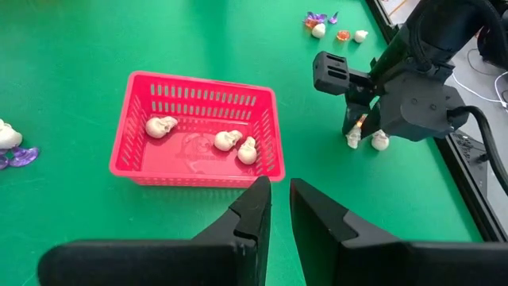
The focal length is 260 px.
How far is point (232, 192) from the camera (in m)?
0.283
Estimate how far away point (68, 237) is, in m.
0.219
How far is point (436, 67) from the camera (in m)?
0.255
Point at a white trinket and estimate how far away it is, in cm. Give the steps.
Position in the image: (248, 153)
Edges: (247, 137), (247, 164)
Size in pixels = 164 − 137 = 27 px
Actual size ≈ 3.1 cm
Distance = focal length × actual size / size in pixels = 260 × 3.1 / 27 = 29.9 cm
